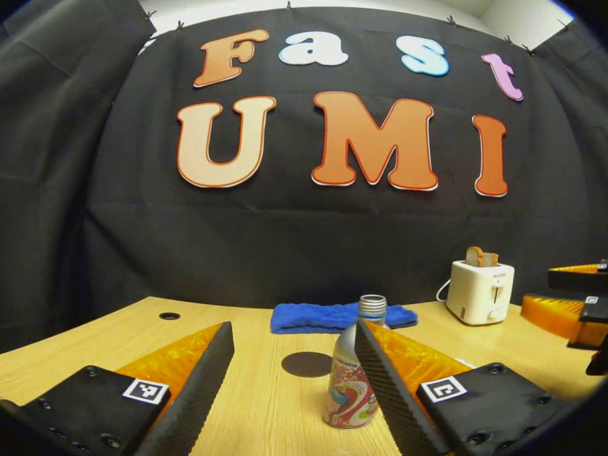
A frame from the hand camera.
How far is the dark round coaster at column 307, row 363 away from the point at column 364, row 190? Tell me briefly.
=> Roughly 48.7 centimetres in a straight line.
I wonder if the dark round coaster at column 307, row 363 is further away from the camera than the white toaster at column 480, row 290. (Y/N)
=> N
What's the distance from my viewpoint to the point at column 182, row 356? Tell me briefly.
=> Estimated at 9.6 centimetres.
Give an estimate of the distance between the point at column 250, row 339 and the white toaster at column 480, row 290. Answer in a sentence.
=> My estimate is 53.4 centimetres.
Let me know the depth of the folded blue towel at column 335, row 316. Tell me briefly.
=> Around 53.8 centimetres.
Depth-wise, the point at column 250, row 339 or the point at column 364, row 190: which comes first? Answer in a sentence.
=> Pretty sure it's the point at column 250, row 339.
